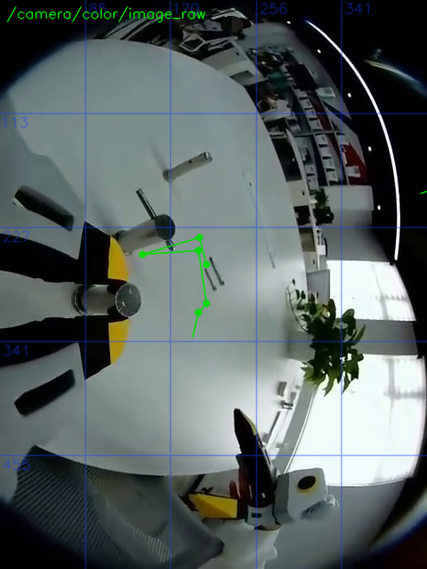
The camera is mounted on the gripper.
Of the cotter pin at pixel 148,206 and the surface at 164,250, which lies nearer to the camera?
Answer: the cotter pin at pixel 148,206
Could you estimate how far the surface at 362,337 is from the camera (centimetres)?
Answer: 204.7 cm
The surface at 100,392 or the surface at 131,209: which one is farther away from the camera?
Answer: the surface at 131,209
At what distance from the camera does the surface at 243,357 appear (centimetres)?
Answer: 38.5 cm
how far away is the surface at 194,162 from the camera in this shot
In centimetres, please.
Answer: 16.7 cm
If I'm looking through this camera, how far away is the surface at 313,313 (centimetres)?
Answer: 67.4 cm
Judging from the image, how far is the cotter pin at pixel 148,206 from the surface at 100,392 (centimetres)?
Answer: 16.8 cm
